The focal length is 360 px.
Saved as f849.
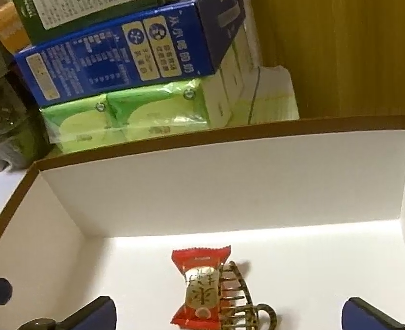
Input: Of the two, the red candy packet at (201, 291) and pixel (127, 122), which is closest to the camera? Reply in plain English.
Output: It looks like the red candy packet at (201, 291) is nearer.
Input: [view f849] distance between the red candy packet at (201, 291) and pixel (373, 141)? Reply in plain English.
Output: roughly 180 millimetres
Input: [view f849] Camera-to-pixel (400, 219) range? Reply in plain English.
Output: Maybe 298 millimetres.
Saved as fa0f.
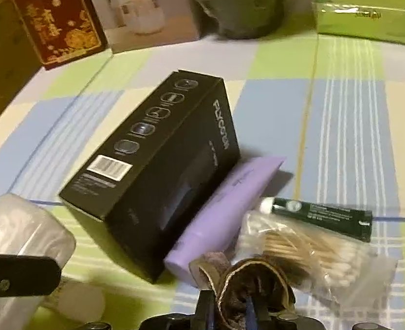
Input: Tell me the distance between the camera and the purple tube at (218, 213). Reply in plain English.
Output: It's about 236 millimetres away.
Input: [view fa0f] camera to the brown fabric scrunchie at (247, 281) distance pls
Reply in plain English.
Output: The brown fabric scrunchie at (247, 281) sits about 137 millimetres away.
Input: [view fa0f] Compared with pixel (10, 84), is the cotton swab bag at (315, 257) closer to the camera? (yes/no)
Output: yes
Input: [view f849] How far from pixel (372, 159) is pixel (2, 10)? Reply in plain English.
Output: I get 547 millimetres.
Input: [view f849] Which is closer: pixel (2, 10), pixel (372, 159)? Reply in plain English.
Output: Pixel (372, 159), it seems.
